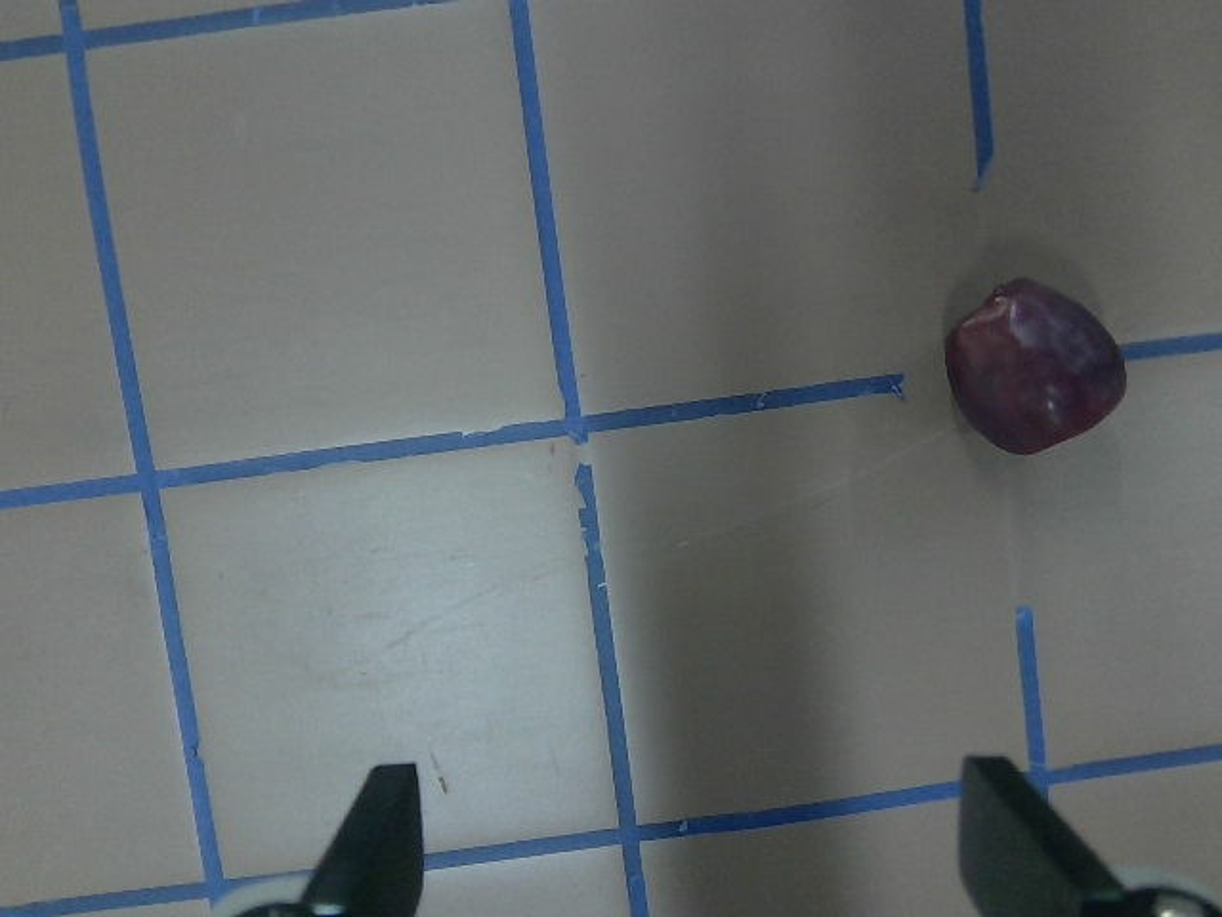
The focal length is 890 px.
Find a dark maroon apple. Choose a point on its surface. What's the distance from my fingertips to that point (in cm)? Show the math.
Where the fingertips would meet: at (684, 779), depth ≈ 16.0 cm
Dark maroon apple: at (1033, 362), depth ≈ 43.9 cm
Ahead = object depth - fingertip depth = 43.9 - 16.0 = 27.9 cm
Right of the fingertips ≈ 19.5 cm
Down from the fingertips ≈ -10.7 cm
Distance = √(ahead² + right² + down²) = √(27.9² + 19.5² + (-10.7)²) = 35.7 cm
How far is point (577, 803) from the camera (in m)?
0.509
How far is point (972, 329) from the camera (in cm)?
45.7
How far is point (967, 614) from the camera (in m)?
0.505
